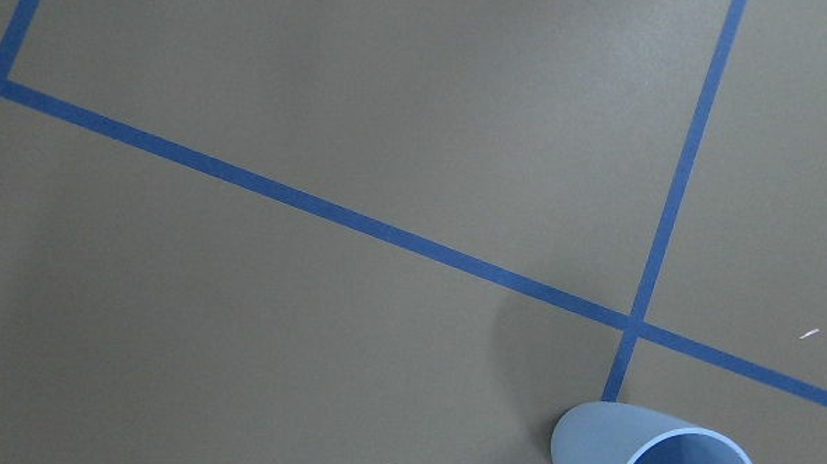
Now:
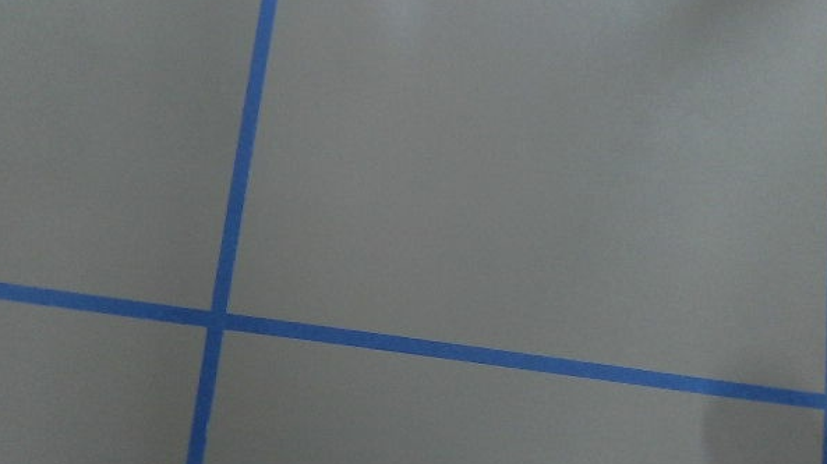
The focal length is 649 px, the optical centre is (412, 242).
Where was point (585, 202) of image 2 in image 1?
[430, 59]
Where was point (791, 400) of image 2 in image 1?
[592, 313]
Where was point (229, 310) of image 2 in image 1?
[9, 77]
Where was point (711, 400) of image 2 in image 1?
[510, 294]
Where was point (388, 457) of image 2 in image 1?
[151, 273]
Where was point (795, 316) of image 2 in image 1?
[619, 231]
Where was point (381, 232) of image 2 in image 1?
[199, 34]
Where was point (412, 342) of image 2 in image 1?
[206, 159]
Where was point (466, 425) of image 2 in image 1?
[245, 259]
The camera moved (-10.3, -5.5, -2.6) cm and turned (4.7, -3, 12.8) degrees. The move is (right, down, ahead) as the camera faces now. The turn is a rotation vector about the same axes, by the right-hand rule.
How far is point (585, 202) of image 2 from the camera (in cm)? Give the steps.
In image 1: (430, 59)
Lens distortion: small
Corrected for the turn = (430, 59) rotated by (-4.7, 3, -12.8) degrees = (429, 112)
Disparity in x = 429 - 585 = -156 px
Pixels from centre = 429 - 412 = 17 px
Depth = (focal length · move right - pixels from centre · move ahead) / disparity = (649 · (-10.3) - 17 · (-2.6)) / (-156) = (-6684.7 - (-44.2)) / (-156) = -6640.5 / (-156) = 42.6 cm
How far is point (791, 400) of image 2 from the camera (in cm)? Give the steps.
In image 1: (592, 313)
Lens distortion: small
Corrected for the turn = (592, 313) rotated by (-4.7, 3, -12.8) degrees = (649, 322)
Disparity in x = 649 - 791 = -142 px
Pixels from centre = 649 - 412 = 237 px
Depth = (focal length · move right - pixels from centre · move ahead) / disparity = (649 · (-10.3) - 237 · (-2.6)) / (-142) = (-6684.7 - (-616.2)) / (-142) = -6068.5 / (-142) = 42.7 cm
